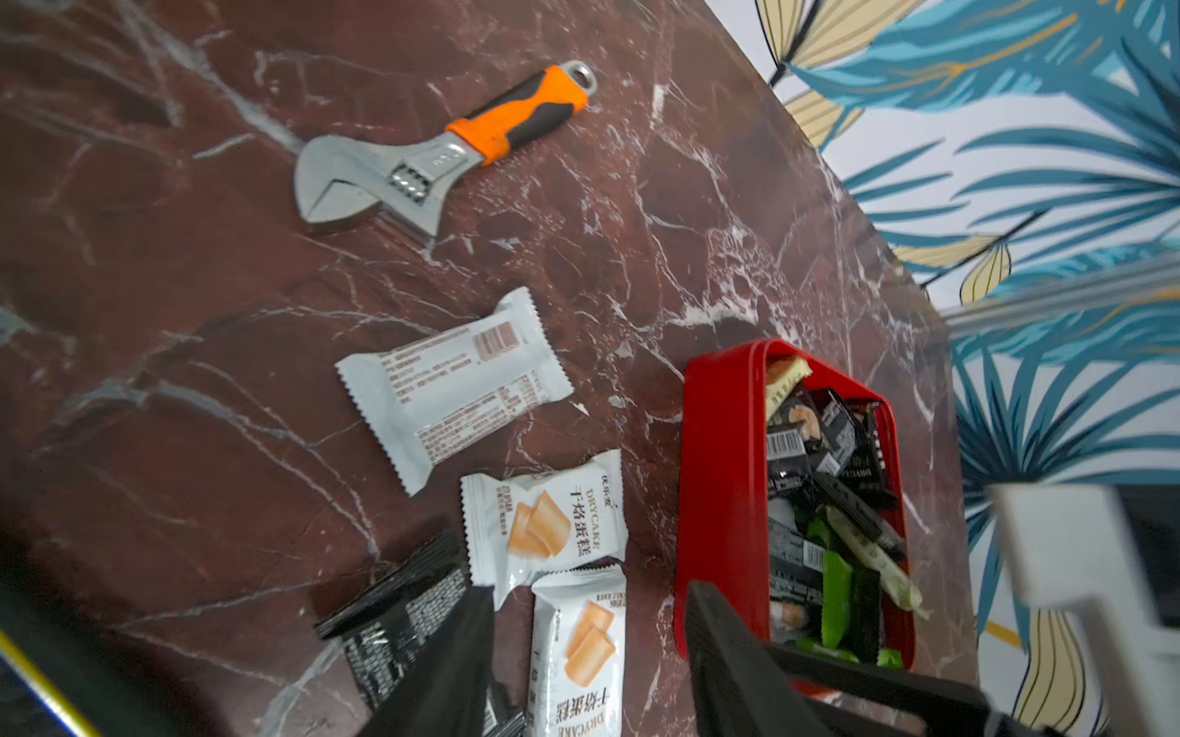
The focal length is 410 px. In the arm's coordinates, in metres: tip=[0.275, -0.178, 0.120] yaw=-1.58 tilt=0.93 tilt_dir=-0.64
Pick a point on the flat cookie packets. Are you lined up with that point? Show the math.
Flat cookie packets: pixel (542, 530)
Going straight down, the gripper lands at: (441, 544)
Gap right in the picture: about 0.044 m
Gap up in the picture: about 0.002 m
Picture right, in the arm's axes = (cos(yaw), sin(yaw)) = (cos(-1.58), sin(-1.58)) = (-0.009, -1.000)
Picture up, in the arm's axes = (-sin(yaw), cos(yaw)) = (1.000, -0.009)
Move = gap right * picture right + gap up * picture up = 0.044 * (-0.009, -1.000) + 0.002 * (1.000, -0.009) = (0.002, -0.044) m
Goal = tip + move = (0.275, -0.178) + (0.002, -0.044) = (0.277, -0.222) m
Length of the move = sqrt(0.002^2 + (-0.044)^2) = 0.044 m
Lined up (within 0.02 m)? 0.044 >= 0.02, so no
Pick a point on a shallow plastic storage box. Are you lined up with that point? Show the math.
Shallow plastic storage box: pixel (721, 478)
Going straight down, the gripper lands at: (441, 544)
Gap right in the picture: about 0.150 m
Gap up in the picture: about 0.023 m
Picture right, in the arm's axes = (cos(yaw), sin(yaw)) = (cos(-1.58), sin(-1.58)) = (-0.009, -1.000)
Picture up, in the arm's axes = (-sin(yaw), cos(yaw)) = (1.000, -0.009)
Move = gap right * picture right + gap up * picture up = 0.150 * (-0.009, -1.000) + 0.023 * (1.000, -0.009) = (0.022, -0.150) m
Goal = tip + move = (0.275, -0.178) + (0.022, -0.150) = (0.297, -0.328) m
Length of the move = sqrt(0.022^2 + (-0.150)^2) = 0.152 m
Lined up (within 0.02 m)? 0.152 >= 0.02, so no
